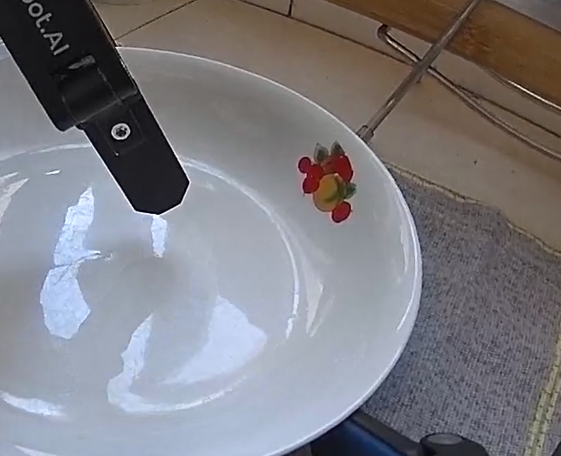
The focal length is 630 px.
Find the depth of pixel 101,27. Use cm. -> 12.1 cm
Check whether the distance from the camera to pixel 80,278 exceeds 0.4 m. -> no
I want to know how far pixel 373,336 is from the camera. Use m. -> 0.149 m
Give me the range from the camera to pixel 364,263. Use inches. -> 7.0 in
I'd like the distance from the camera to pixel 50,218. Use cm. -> 18.1 cm
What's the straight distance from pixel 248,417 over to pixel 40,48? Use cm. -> 9.3 cm
